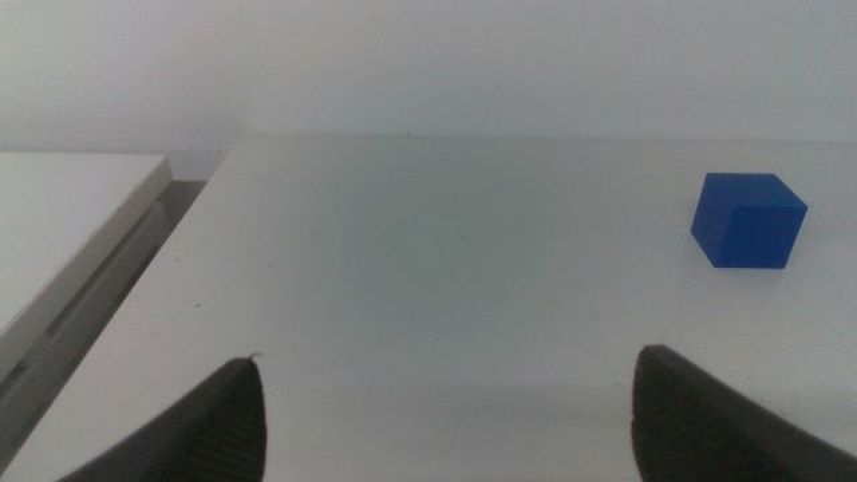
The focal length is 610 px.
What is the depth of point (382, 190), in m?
0.522
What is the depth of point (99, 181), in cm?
52.6
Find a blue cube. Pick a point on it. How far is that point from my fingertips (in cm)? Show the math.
Where the fingertips would meet: at (448, 399), depth ≈ 11.9 cm
Blue cube: at (747, 220), depth ≈ 40.6 cm
Ahead = object depth - fingertip depth = 40.6 - 11.9 = 28.7 cm
Right of the fingertips ≈ 20.9 cm
Down from the fingertips ≈ -4.5 cm
Straight-line distance = sqrt(ahead^2 + right^2 + down^2) = sqrt(28.7^2 + 20.9^2 + (-4.5)^2) = 35.8 cm
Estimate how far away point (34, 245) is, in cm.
44.0
